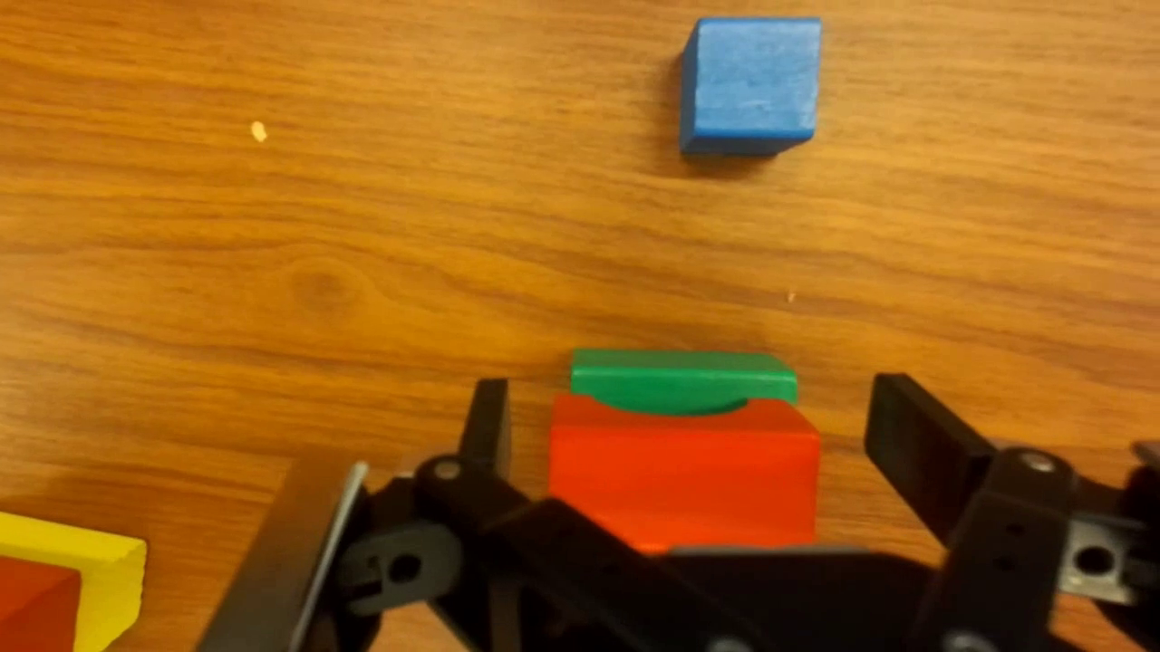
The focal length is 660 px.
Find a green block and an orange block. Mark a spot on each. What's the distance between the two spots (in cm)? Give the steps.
Green block: at (682, 383), depth ≈ 18.5 cm
Orange block: at (682, 481), depth ≈ 16.4 cm
Difference in the image plane ≈ 2.3 cm
Depth difference = 18.5 − 16.4 = 2.1 cm
Distance = √(difference in the image plane² + depth difference²) = √(2.3² + 2.1²) = 3.1 cm
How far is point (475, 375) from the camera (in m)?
0.218
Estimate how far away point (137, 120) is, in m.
0.212
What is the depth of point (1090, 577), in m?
0.114
